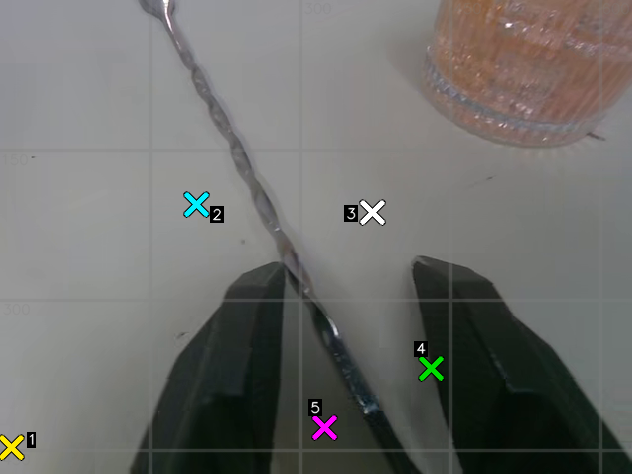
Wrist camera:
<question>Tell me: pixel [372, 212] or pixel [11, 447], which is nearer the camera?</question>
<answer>pixel [11, 447]</answer>
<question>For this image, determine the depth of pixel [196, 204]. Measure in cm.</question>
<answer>11.5 cm</answer>
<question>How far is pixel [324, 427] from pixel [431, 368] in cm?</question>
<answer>2.8 cm</answer>
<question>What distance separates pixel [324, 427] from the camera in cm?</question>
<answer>8.3 cm</answer>
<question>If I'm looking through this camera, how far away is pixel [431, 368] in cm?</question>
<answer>9.0 cm</answer>
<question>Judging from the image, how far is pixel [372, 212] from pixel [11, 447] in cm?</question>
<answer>10.2 cm</answer>
